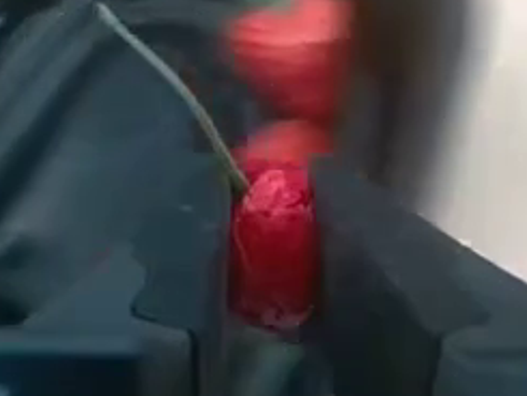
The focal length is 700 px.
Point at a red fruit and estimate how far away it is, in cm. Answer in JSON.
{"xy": [289, 39], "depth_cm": 19.0}
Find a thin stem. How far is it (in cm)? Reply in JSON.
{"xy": [112, 20], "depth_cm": 23.1}
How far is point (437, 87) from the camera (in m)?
0.182
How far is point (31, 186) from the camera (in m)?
0.209
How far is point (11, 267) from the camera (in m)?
0.197
